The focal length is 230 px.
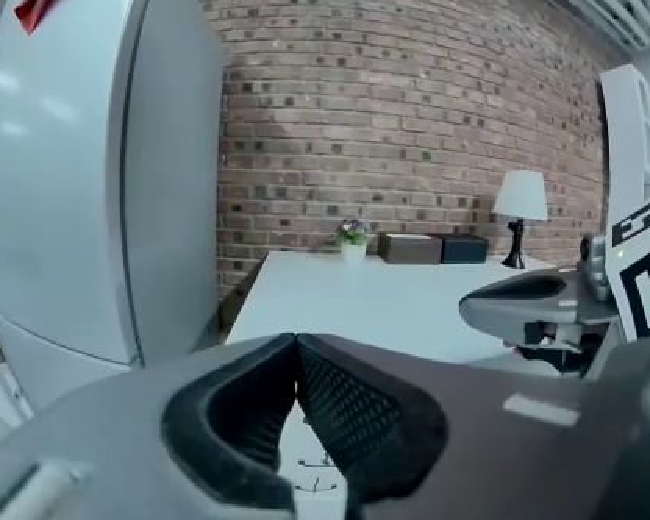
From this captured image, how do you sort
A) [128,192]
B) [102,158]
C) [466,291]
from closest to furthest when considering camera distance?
[102,158]
[128,192]
[466,291]

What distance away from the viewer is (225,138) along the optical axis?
768 mm

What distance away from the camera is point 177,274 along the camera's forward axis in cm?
51.9

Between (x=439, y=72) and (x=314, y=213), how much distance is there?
81.6cm

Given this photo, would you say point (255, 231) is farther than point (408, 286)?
Yes

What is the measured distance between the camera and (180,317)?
1.797 feet

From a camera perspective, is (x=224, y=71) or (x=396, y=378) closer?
(x=396, y=378)

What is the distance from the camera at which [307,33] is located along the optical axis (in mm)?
682

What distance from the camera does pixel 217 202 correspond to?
0.83 meters

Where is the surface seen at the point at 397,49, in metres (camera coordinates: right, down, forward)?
(0.330, -0.845, 0.737)

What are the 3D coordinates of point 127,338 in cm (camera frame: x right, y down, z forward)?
(-32.1, 14.3, 31.4)

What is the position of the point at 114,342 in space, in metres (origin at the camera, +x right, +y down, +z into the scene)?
(-0.337, 0.152, 0.300)

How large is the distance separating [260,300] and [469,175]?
3.214ft

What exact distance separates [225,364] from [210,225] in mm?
756

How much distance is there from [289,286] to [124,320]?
37.3 centimetres

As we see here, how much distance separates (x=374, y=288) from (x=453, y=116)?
0.82 m

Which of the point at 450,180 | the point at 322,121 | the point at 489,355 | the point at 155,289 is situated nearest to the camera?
the point at 489,355

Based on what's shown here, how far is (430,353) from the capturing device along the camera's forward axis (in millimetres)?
377

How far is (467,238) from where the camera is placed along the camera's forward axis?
86.4cm

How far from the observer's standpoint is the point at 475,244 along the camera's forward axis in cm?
85.5

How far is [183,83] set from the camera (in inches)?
15.78

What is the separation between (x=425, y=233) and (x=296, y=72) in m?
0.83
